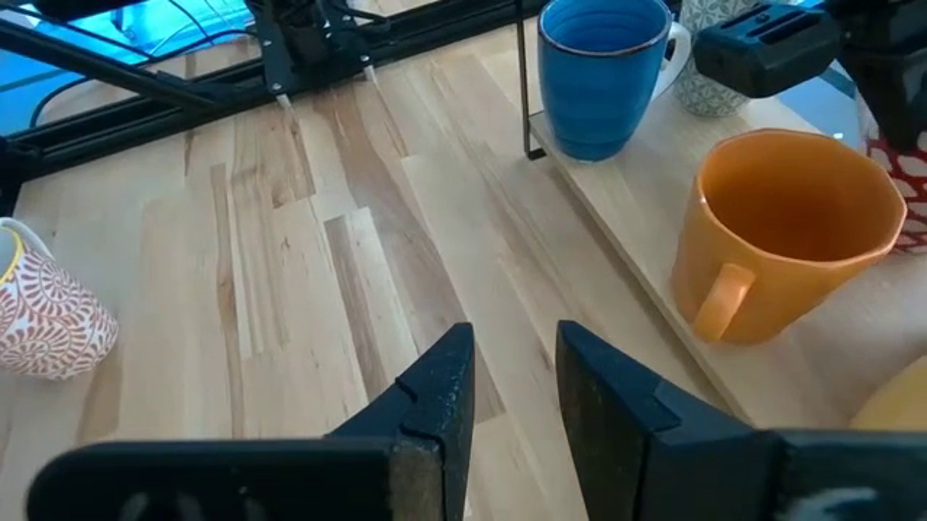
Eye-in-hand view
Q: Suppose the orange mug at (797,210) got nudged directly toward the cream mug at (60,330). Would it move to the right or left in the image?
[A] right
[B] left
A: [B]
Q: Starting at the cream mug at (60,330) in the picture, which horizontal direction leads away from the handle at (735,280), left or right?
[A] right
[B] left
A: [B]
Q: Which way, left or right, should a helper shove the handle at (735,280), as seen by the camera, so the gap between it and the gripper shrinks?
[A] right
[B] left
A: [B]
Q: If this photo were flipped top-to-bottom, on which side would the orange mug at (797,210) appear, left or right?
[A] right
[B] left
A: [A]
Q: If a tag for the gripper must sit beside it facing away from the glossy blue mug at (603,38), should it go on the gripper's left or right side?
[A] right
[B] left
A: [B]
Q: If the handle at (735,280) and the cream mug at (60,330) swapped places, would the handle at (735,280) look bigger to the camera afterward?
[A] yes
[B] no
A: [B]
